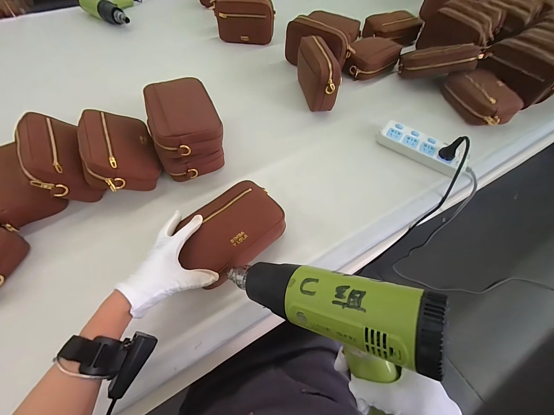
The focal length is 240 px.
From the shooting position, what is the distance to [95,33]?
842 mm

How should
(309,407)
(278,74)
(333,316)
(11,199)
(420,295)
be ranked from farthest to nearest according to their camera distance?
(278,74)
(11,199)
(309,407)
(333,316)
(420,295)

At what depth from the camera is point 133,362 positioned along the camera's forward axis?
0.312m

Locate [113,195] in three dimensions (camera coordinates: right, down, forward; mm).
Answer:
(-346, -25, 514)

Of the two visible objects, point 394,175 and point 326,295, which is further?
point 394,175

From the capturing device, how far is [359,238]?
0.477m

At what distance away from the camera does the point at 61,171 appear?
0.422m

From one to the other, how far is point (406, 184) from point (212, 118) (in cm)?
43.3

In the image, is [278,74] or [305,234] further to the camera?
[278,74]

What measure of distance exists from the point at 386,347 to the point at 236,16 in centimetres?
94.6

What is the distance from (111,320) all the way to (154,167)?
0.313 metres

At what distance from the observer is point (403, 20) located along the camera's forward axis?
792 millimetres

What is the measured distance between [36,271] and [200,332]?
340 mm

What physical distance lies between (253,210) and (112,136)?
0.314 metres

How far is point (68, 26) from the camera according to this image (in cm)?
87.6

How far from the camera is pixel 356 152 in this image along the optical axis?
593mm

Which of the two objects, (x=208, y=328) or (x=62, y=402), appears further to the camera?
(x=208, y=328)

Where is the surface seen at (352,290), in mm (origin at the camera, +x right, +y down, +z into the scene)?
(75, 82, 241)

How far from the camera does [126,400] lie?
0.331m

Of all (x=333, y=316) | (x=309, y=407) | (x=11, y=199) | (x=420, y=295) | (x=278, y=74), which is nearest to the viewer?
(x=420, y=295)

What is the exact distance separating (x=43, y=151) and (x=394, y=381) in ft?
2.025

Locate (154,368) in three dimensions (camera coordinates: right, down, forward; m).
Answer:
(-0.174, 0.229, 0.347)

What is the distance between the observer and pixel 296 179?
55.7 centimetres
